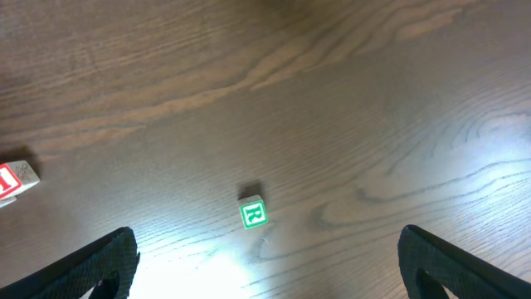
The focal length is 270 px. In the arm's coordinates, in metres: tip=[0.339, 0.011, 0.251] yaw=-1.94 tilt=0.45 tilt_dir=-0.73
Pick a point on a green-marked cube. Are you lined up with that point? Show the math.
Green-marked cube: at (253, 213)
Where the gripper would land: (230, 173)
Error right in the picture ~ 0.028 m
Error up in the picture ~ -0.046 m
Picture right, in the arm's axes = (cos(yaw), sin(yaw)) = (cos(-1.94), sin(-1.94)) = (-0.361, -0.933)
Picture up, in the arm's axes = (-sin(yaw), cos(yaw)) = (0.933, -0.361)
Move = error right * picture right + error up * picture up = 0.028 * (-0.361, -0.933) + (-0.046) * (0.933, -0.361) = (-0.053, -0.010) m
Goal = tip + move = (0.339, 0.011) + (-0.053, -0.010) = (0.286, 0.001) m
Length of the move = sqrt((-0.053)**2 + (-0.010)**2) = 0.054 m
Lined up (within 0.02 m)? 0.054 >= 0.02, so no
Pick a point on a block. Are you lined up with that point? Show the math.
Block: at (19, 178)
Where the gripper would land: (230, 173)
Error right in the picture ~ -0.226 m
Error up in the picture ~ -0.001 m
Picture right, in the arm's axes = (cos(yaw), sin(yaw)) = (cos(-1.94), sin(-1.94)) = (-0.361, -0.933)
Picture up, in the arm's axes = (-sin(yaw), cos(yaw)) = (0.933, -0.361)
Move = error right * picture right + error up * picture up = -0.226 * (-0.361, -0.933) + (-0.001) * (0.933, -0.361) = (0.081, 0.211) m
Goal = tip + move = (0.339, 0.011) + (0.081, 0.211) = (0.420, 0.222) m
Length of the move = sqrt(0.081**2 + 0.211**2) = 0.226 m
Lined up (within 0.02 m)? 0.226 >= 0.02, so no
